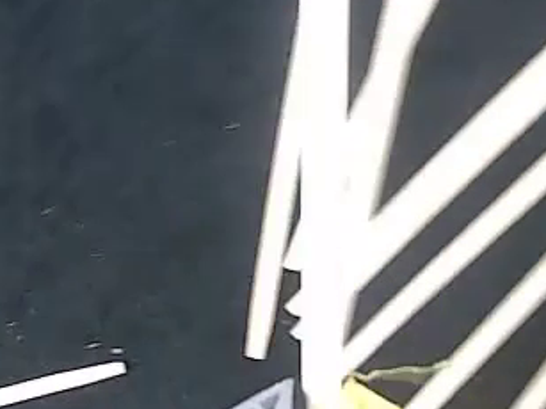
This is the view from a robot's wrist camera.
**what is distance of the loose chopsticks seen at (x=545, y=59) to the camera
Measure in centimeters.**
26.5

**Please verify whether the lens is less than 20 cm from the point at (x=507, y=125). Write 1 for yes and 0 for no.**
0

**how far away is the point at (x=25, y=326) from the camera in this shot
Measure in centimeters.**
26.5

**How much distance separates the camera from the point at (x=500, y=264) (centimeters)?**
27.0

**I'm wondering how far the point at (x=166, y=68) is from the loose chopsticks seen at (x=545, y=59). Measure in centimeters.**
12.2

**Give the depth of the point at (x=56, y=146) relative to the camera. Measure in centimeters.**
26.1

